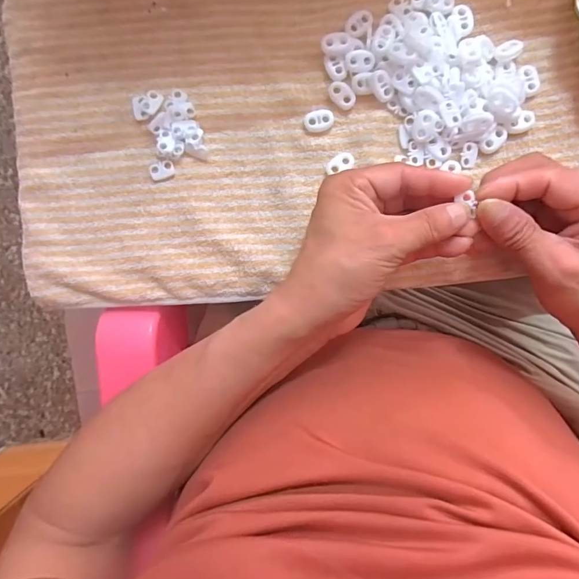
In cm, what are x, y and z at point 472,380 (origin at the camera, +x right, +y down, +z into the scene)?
(12.4, 6.1, 27.6)

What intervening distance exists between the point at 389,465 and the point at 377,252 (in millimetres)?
120

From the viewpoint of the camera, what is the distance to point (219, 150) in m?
0.316

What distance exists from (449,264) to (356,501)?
177 millimetres

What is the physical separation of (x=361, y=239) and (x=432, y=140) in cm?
12.3

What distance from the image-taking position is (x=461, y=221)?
24.7 cm

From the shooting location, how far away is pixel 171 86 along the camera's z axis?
31.4 centimetres

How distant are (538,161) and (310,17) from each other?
0.640 ft

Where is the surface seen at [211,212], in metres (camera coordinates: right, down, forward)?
(-0.059, -0.060, 0.319)

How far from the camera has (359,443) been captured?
246mm

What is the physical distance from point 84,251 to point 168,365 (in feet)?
0.414

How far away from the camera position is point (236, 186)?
0.318 meters

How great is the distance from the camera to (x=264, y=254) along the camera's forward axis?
318 mm

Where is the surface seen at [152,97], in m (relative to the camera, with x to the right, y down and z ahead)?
(-0.104, -0.147, 0.315)

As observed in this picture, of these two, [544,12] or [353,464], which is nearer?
[353,464]

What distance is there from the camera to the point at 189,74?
0.313 meters

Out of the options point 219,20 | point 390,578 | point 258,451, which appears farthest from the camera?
point 219,20

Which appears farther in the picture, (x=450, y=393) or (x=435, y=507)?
(x=450, y=393)

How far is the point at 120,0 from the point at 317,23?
149 mm

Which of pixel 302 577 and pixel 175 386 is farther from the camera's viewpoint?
pixel 175 386

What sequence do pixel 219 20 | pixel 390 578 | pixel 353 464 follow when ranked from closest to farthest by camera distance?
pixel 390 578
pixel 353 464
pixel 219 20

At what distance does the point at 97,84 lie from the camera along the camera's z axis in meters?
0.319

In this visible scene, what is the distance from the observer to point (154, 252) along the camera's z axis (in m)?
0.324
